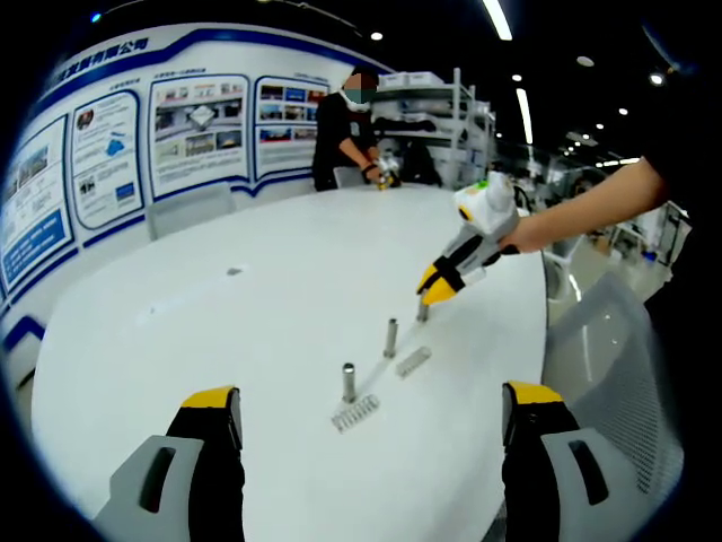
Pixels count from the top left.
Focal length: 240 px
Estimate how far from the lens the spot at (x=420, y=175) is.
Answer: approx. 223.0 cm
Estimate the camera's range to the spot at (x=326, y=326).
Answer: approx. 35.0 cm
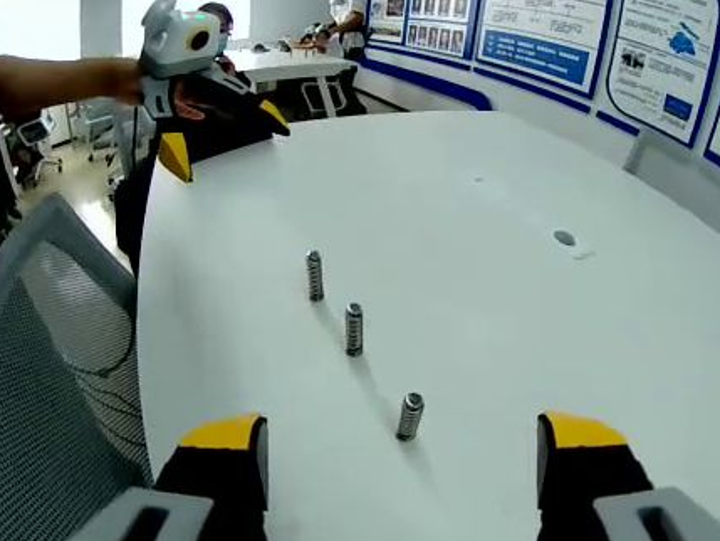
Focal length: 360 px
Estimate how far from the lens the spot at (x=188, y=311) is.
Answer: approx. 35.7 cm
Estimate the camera's range to the spot at (x=313, y=301).
Answer: approx. 37.8 cm
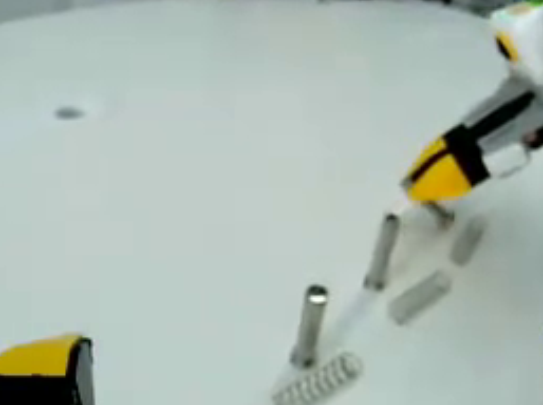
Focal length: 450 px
Estimate how far from the lens the spot at (x=332, y=129) is.
Answer: approx. 51.4 cm
Estimate the camera's range to the spot at (x=58, y=287).
Answer: approx. 27.7 cm
